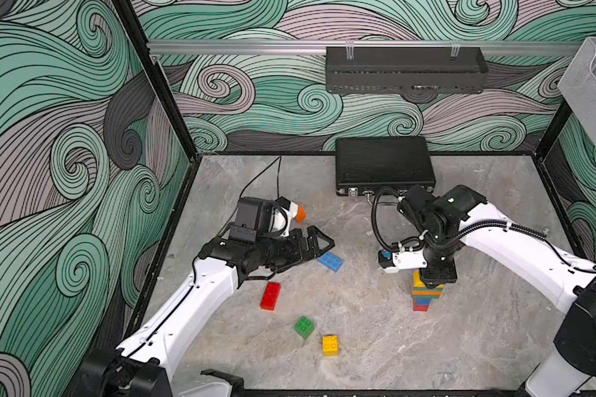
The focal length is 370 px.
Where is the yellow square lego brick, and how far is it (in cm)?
(330, 344), 80.7 cm
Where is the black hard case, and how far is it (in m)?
(362, 165), 1.134 m
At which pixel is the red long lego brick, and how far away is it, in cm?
(272, 290), 90.9 cm
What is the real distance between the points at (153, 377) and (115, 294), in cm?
59.8
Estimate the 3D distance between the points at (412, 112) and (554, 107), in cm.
43.8
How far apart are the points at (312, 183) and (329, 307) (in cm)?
40.4
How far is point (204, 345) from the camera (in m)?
0.844
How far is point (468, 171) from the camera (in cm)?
119.4
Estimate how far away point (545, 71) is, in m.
1.052
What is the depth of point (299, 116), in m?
1.173
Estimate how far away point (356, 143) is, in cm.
120.9
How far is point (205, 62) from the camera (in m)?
1.029
